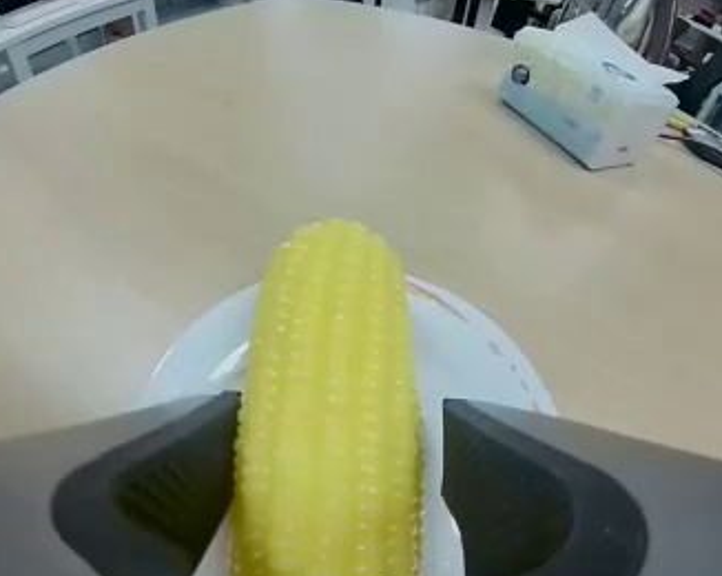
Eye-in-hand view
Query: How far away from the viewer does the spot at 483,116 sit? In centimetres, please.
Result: 27.2 cm
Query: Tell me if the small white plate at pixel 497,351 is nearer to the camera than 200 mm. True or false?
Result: true
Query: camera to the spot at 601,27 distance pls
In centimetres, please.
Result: 22.4 cm
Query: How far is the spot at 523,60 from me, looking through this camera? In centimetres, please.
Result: 24.5 cm
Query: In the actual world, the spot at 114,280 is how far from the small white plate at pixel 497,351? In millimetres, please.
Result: 182 mm
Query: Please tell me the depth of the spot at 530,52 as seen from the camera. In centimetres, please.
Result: 23.4 cm
